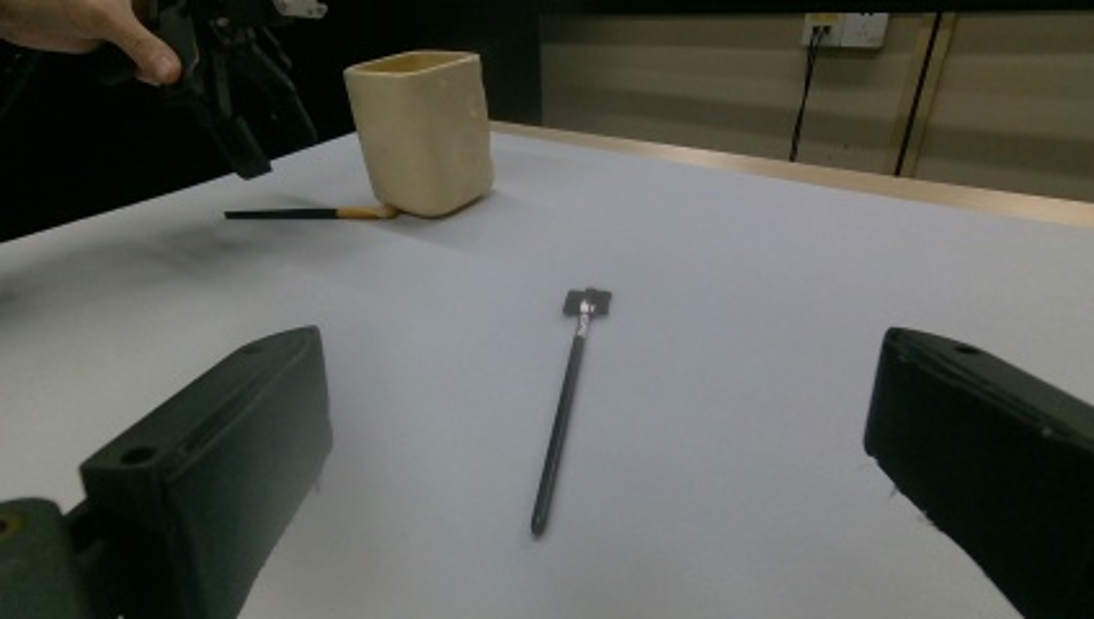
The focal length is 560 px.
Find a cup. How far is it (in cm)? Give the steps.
Location: (416, 88)
Endpoints: (363, 146), (485, 121)
Span in the image = √((485 − 363)² + (146 − 121)²) = 125 px
Physical span ≈ 9.4 cm
Distance = focal length × physical span / span in the image = 560 × 9.4 / 125 = 42.1 cm
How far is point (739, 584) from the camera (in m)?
0.177
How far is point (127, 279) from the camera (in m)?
0.398
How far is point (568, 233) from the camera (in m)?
0.402
